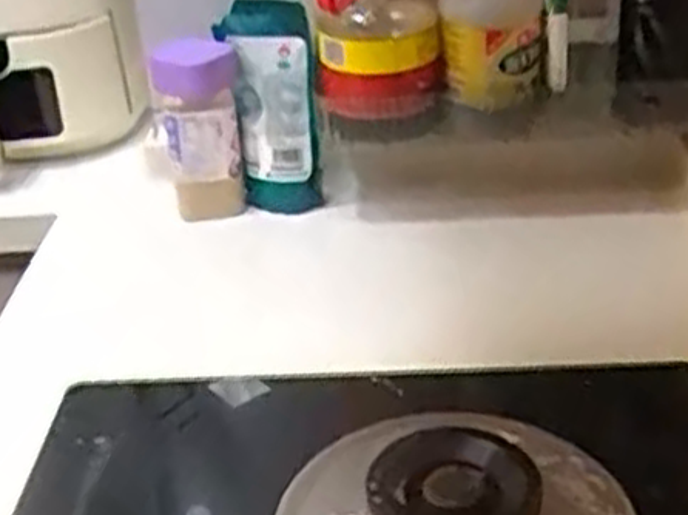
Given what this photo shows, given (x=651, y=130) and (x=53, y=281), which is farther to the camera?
(x=53, y=281)

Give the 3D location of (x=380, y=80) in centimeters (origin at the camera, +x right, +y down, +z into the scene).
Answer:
(3.0, -14.8, 88.5)

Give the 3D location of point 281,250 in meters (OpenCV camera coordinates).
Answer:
(-0.060, -0.007, 1.028)

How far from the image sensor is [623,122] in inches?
34.90

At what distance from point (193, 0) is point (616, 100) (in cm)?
37.9

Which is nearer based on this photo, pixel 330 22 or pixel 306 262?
pixel 330 22

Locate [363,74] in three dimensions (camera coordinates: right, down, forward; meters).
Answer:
(0.016, -0.154, 0.885)

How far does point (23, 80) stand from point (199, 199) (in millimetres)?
254

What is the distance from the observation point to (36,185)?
3.806ft

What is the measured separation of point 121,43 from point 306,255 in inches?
11.47

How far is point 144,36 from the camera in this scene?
95.9 cm

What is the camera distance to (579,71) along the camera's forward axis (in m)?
0.866

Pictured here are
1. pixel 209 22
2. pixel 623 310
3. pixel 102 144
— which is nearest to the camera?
pixel 623 310

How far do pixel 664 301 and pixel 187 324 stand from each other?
19.74 inches

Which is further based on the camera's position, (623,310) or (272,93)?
(272,93)

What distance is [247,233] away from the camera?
41.17 inches

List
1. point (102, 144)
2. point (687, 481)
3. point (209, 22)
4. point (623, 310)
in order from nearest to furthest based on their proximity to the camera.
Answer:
point (687, 481) → point (623, 310) → point (209, 22) → point (102, 144)

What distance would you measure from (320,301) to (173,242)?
0.178 meters

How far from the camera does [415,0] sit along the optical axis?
910 mm

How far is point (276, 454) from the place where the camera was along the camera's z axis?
131.3cm

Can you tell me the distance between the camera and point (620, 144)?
911 mm

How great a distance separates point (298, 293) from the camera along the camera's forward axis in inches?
40.55

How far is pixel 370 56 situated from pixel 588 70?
0.586ft
